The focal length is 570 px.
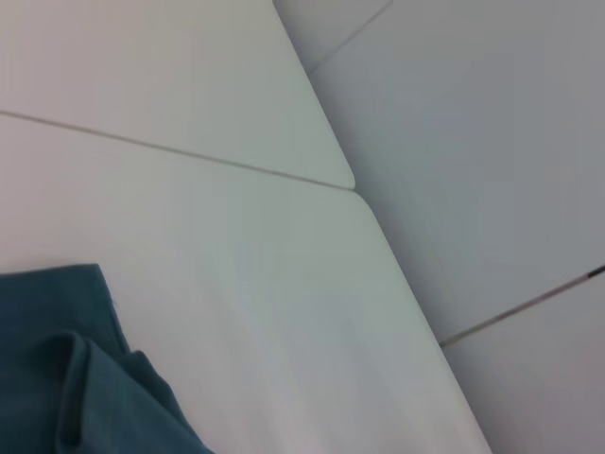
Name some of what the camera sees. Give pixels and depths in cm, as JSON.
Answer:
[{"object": "shirt", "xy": [57, 398], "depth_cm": 26.2}]

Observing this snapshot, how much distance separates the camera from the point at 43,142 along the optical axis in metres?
0.336

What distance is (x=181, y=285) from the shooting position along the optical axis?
0.362 meters

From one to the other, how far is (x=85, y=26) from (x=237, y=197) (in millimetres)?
167

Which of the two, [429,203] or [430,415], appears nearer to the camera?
[430,415]

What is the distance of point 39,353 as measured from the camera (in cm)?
26.6

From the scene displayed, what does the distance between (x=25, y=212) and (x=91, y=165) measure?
2.53 inches

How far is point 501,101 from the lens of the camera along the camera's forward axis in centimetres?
62.2

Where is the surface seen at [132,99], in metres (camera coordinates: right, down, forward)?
(-0.119, -0.096, 0.423)

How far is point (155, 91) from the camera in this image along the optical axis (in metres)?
0.452

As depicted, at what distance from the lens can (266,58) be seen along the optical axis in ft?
2.175

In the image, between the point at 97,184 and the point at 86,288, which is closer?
the point at 86,288

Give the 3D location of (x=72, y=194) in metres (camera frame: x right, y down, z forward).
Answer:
(-0.128, -0.021, 0.332)

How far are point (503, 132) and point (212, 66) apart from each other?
31.4cm

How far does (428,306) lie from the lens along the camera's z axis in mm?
662

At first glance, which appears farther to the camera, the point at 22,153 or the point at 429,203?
the point at 429,203

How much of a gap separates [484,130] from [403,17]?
171mm

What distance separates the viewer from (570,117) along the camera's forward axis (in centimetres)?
58.5
